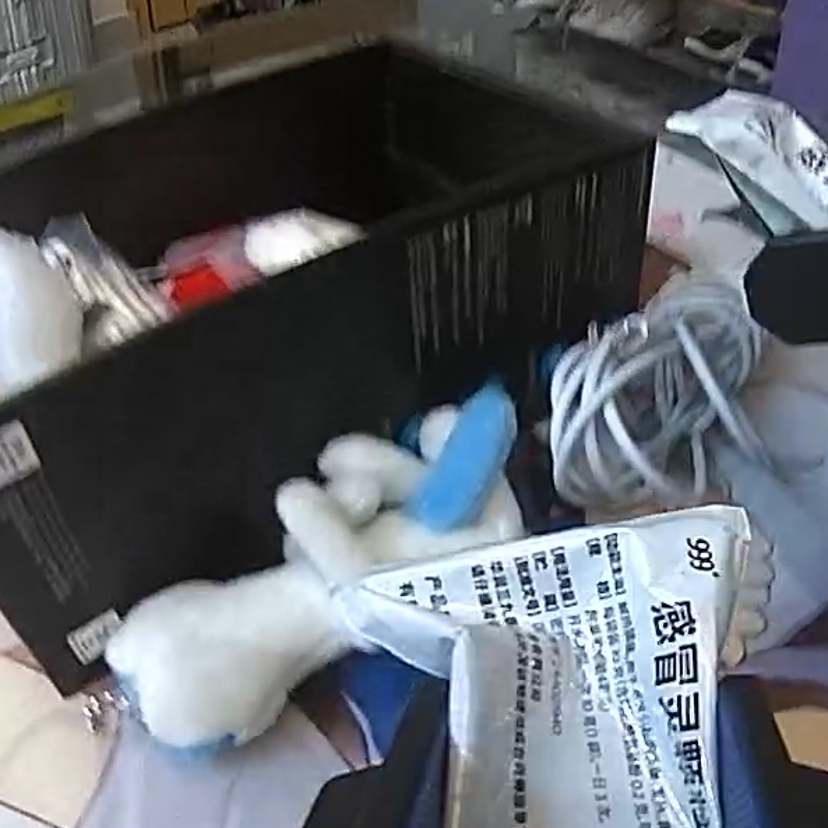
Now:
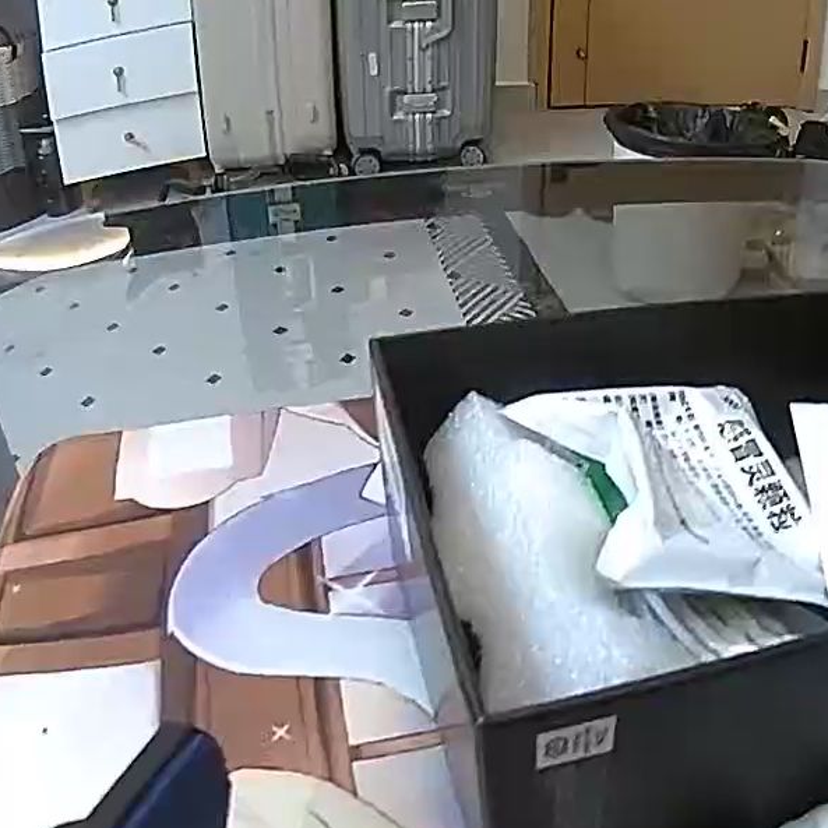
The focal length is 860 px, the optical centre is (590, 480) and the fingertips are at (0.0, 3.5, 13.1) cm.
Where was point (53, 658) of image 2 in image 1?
out of view
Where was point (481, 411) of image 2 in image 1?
out of view
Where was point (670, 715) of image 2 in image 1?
[104, 422]
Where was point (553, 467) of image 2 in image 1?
[35, 260]
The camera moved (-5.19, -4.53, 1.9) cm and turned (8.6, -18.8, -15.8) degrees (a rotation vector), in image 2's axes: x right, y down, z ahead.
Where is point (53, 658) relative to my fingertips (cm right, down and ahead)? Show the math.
Same point in image 1: out of view, so can't triangulate
Estimated depth ≈ 20.6 cm
Right of the camera ≈ -15.2 cm
Down from the camera ≈ 5.1 cm
Offset = (right, down, depth) - fingertips = (-15.2, 5.1, 20.6) - (0.0, 3.5, 13.1) = (-15.2, 1.6, 7.5) cm
Would closing now pinch that exact spot? no
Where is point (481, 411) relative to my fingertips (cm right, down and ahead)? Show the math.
Same point in image 1: out of view, so can't triangulate
Estimated depth ≈ 20.0 cm
Right of the camera = (x - centre x) · depth / focal length = (481 - 590) · 20.0 / 860 = -2.5 cm
Down from the camera = (y - centre y) · depth / focal length = (411 - 480) · 20.0 / 860 = -1.6 cm
Offset = (right, down, depth) - fingertips = (-2.5, -1.6, 20.0) - (0.0, 3.5, 13.1) = (-2.5, -5.1, 6.9) cm
Would closing now pinch that exact spot? no
